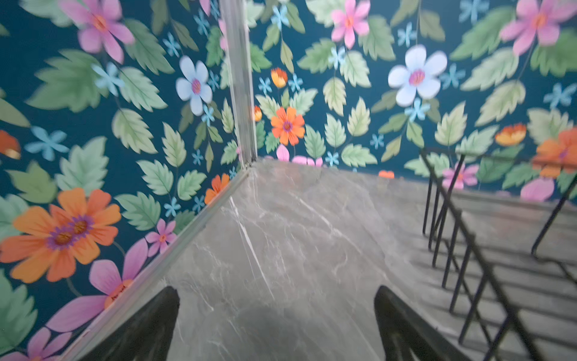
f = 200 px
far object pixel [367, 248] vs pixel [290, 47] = pixel [290, 47]
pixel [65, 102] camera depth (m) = 0.207
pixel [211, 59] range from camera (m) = 0.382
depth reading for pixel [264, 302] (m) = 0.229
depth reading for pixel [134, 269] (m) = 0.299
